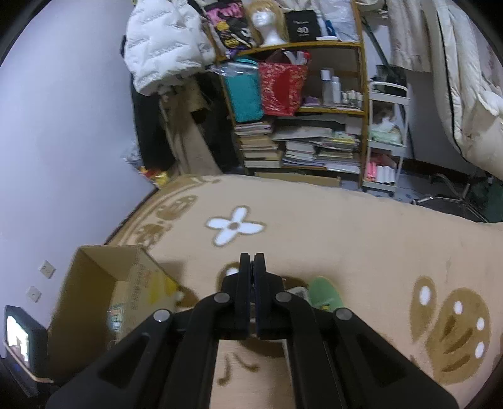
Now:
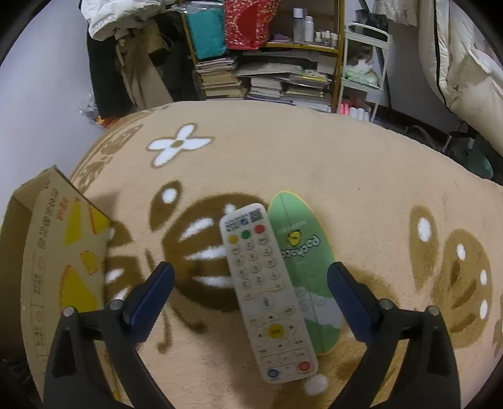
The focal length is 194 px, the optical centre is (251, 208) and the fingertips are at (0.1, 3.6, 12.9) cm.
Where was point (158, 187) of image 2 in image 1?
[222, 265]
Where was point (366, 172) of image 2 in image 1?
[383, 252]
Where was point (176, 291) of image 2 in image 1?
[238, 343]
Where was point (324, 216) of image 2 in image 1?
[347, 293]
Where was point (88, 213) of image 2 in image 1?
[164, 280]
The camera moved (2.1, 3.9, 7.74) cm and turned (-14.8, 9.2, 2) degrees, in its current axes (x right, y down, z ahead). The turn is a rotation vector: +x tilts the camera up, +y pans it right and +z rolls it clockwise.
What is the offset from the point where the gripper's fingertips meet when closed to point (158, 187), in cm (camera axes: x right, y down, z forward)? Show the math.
Same point in image 1: (222, 265)
Lens distortion: too large to triangulate
Depth by eye ≈ 21.3 cm
Right of the camera ≈ -11.1 cm
Down from the camera ≈ -2.6 cm
From the fingertips = (right, down, depth) − fingertips = (-11.1, -2.6, 21.3) − (0.1, 3.6, 12.9) = (-11.2, -6.2, 8.4) cm
Is that point where the fingertips would close? no
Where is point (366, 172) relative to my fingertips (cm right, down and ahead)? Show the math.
Same point in image 1: (383, 252)
Lens distortion: too large to triangulate
Depth by eye ≈ 20.4 cm
Right of the camera ≈ 14.0 cm
Down from the camera ≈ -4.4 cm
From the fingertips = (right, down, depth) − fingertips = (14.0, -4.4, 20.4) − (0.1, 3.6, 12.9) = (13.9, -8.0, 7.5) cm
Is that point where the fingertips would close? no
